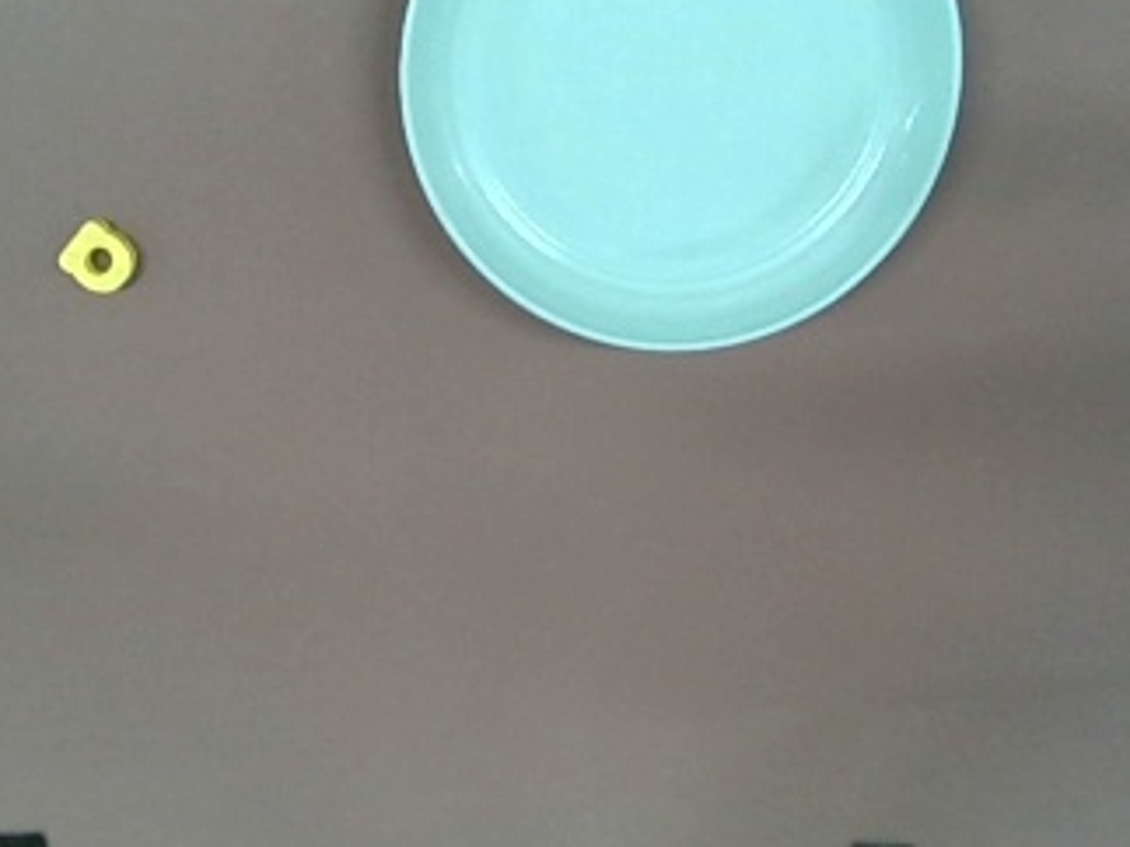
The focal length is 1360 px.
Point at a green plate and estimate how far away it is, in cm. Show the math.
Location: (680, 61)
Edge pixels: (397, 68), (963, 68)
Apparent size = 963 − 397 = 566 px
True size ≈ 19.9 cm
Distance from the camera = focal length × true size ÷ apparent size = 1360 × 19.9 ÷ 566 = 47.8 cm
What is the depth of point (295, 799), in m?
0.618
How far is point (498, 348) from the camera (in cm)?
54.0
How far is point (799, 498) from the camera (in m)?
0.561
